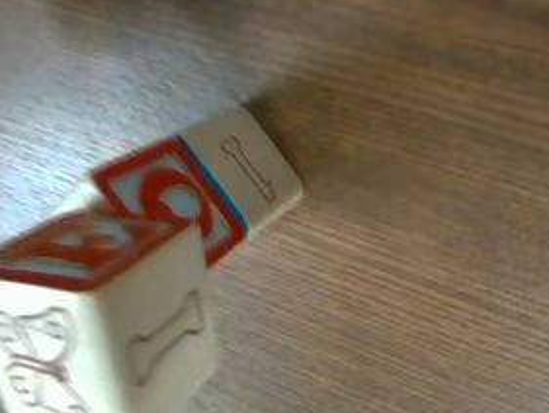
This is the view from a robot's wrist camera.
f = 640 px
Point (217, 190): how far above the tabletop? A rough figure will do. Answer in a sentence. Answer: Point (217, 190) is 3 cm above the tabletop.
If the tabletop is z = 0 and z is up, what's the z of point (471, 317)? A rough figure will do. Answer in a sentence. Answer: Measured up from the tabletop, point (471, 317) is at 0 cm.
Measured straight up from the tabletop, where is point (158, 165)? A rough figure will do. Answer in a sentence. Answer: Measured up from the tabletop, point (158, 165) is at 4 cm.
